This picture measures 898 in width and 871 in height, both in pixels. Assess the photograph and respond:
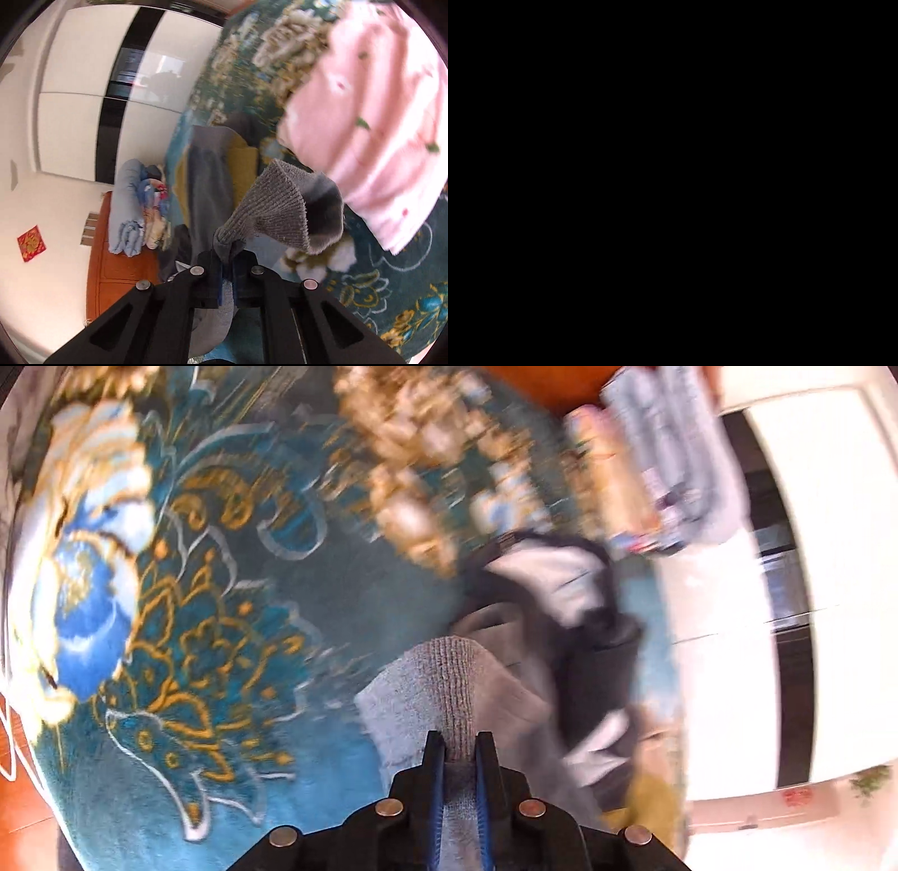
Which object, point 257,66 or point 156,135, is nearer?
point 257,66

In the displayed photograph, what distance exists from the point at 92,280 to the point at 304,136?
58.36 inches

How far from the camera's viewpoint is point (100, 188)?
1.822 metres

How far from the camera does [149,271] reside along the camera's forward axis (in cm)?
116.5

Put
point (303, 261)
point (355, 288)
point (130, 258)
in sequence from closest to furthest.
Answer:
point (355, 288) < point (303, 261) < point (130, 258)

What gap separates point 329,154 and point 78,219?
2.074 m

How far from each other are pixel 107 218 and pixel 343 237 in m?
1.785

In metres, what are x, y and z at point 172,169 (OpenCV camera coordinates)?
(-0.382, -0.177, 1.257)

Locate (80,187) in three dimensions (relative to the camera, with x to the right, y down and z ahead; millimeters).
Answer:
(-1866, -77, 1682)

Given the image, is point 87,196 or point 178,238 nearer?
point 178,238

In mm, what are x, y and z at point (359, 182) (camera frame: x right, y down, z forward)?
(129, -10, 127)

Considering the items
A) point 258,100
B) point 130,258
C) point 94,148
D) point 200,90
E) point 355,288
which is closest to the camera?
point 355,288

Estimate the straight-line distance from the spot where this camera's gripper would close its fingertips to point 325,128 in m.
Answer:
0.155

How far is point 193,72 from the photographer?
1.348 m

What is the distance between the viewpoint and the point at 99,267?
1004 mm

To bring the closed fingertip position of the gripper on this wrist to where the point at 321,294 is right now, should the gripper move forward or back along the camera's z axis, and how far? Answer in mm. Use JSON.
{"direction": "back", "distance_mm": 71}

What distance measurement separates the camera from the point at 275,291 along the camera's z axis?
0.064m

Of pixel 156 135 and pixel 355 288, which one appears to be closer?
pixel 355 288

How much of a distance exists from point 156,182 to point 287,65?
1319 millimetres

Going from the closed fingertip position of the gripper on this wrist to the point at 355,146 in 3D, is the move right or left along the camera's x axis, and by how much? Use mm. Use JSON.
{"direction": "right", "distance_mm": 124}

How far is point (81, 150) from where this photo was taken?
1496 mm

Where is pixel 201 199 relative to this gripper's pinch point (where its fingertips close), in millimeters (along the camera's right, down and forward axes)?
(-47, -23, 237)

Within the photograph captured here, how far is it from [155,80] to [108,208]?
137.2 centimetres

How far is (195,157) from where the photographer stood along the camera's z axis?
360mm

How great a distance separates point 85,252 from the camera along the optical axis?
113.1 centimetres

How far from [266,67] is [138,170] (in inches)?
52.77

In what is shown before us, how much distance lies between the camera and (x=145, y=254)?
1272mm
